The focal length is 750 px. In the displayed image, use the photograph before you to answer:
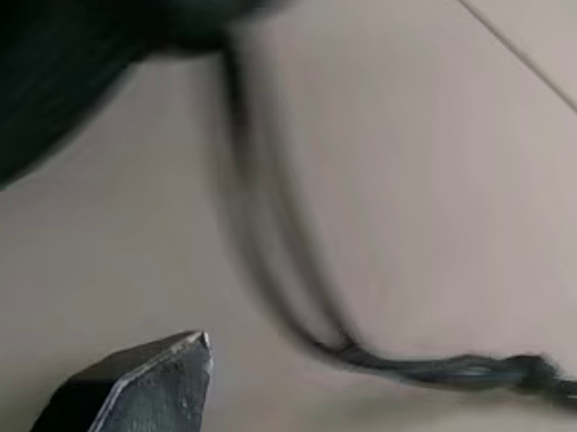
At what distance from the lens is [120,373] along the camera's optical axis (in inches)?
3.17

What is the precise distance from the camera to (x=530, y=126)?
6.65 inches

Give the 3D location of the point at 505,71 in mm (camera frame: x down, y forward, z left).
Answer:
(-35, 181, -53)

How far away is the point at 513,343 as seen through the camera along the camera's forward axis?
0.12m

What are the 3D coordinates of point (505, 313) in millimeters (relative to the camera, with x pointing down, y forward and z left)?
(17, 128, -38)

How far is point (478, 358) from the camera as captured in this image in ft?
0.40

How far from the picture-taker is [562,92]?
0.591 feet

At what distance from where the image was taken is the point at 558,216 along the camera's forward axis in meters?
0.15

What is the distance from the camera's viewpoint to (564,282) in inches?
5.41

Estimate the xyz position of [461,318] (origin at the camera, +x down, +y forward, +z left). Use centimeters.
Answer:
(1.7, 12.4, -2.9)

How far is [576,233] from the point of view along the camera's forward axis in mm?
149

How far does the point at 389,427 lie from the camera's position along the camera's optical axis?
11.1 centimetres
